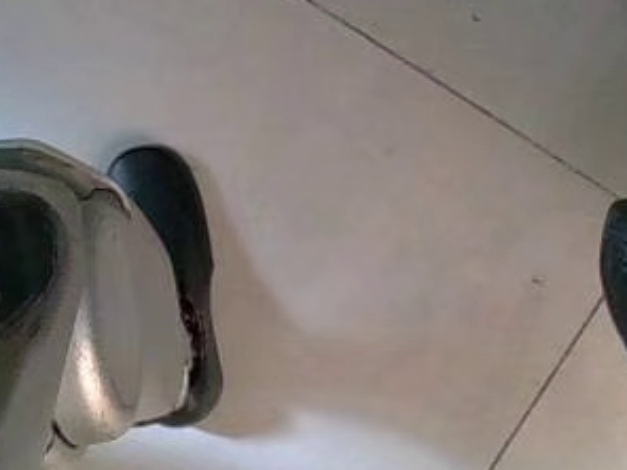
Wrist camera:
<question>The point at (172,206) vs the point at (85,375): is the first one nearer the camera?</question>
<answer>no</answer>
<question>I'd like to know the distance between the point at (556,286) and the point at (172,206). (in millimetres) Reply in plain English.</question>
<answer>A string stretched from the point at (556,286) to the point at (172,206) would measure 275 millimeters.</answer>
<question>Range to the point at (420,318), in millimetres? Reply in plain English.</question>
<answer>The distance between the lens and the point at (420,318) is 624 millimeters.</answer>
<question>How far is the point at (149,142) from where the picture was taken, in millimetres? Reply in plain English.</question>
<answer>From the look of it, the point at (149,142) is 599 millimeters from the camera.</answer>
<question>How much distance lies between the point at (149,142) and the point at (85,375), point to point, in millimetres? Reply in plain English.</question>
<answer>As the crow flies, the point at (149,142) to the point at (85,375) is 326 millimeters.</answer>
